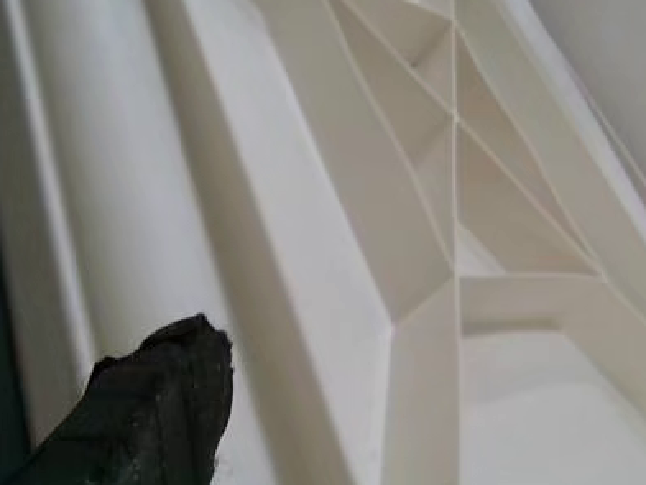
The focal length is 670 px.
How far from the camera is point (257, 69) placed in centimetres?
25.2

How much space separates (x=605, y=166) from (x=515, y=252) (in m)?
0.12

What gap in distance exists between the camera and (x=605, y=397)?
0.27m

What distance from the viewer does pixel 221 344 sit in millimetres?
103

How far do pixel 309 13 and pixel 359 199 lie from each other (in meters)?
0.09

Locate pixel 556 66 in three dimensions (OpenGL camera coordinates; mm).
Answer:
(145, 109, -406)

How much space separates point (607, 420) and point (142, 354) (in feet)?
0.73

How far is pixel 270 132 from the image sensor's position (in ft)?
0.76

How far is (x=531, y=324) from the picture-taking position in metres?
0.27

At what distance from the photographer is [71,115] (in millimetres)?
176

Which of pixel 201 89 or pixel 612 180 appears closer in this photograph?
pixel 201 89

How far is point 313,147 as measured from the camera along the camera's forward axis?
243mm

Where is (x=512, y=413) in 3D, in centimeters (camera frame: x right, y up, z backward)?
(6.5, -5.9, -22.2)

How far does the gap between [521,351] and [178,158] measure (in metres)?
0.15

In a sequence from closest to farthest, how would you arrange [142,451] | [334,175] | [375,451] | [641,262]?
[142,451] → [375,451] → [334,175] → [641,262]

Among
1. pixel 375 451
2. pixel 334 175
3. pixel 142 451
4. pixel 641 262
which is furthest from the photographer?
pixel 641 262

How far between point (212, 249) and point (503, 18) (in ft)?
1.02

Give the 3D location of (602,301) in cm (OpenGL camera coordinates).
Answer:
(12.5, -2.6, -28.6)

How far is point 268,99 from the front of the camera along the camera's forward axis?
24.5 cm

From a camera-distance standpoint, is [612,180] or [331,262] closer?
[331,262]

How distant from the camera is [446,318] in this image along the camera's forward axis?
0.21 metres

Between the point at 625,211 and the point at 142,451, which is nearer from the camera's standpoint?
the point at 142,451

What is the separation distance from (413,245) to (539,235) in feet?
0.30
